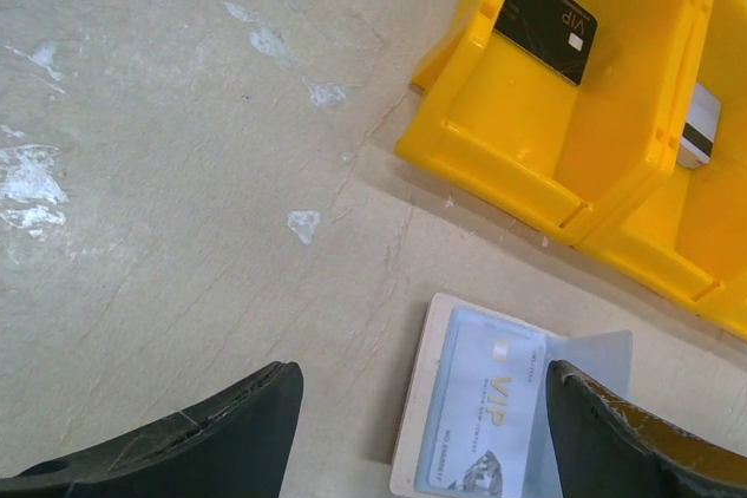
left or right from the gripper to the black card ... right
forward fingertip travel left to the black card ... 0.261 metres
